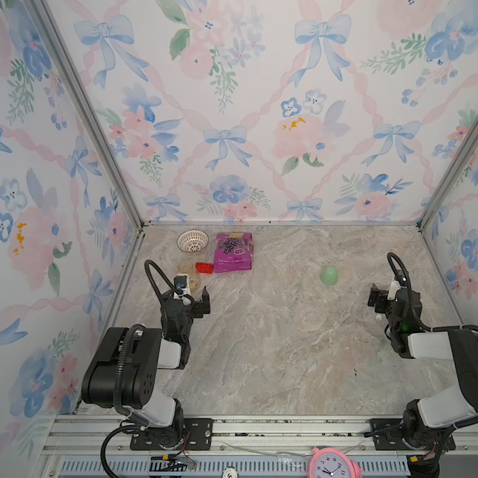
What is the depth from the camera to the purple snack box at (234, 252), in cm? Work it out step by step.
Edge pixels: (214, 252), (254, 252)
Actual size ≈ 14.6 cm
Size in the image = 254 - 214 = 40 px
Focal length ≈ 300 px
Distance = focal length · actual size / size in the image = 300 · 14.6 / 40 = 109.5 cm
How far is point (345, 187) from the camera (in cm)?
114.9
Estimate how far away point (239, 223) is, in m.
1.271
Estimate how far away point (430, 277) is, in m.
1.077
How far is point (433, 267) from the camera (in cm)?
110.9
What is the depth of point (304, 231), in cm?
122.0
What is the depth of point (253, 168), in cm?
107.8
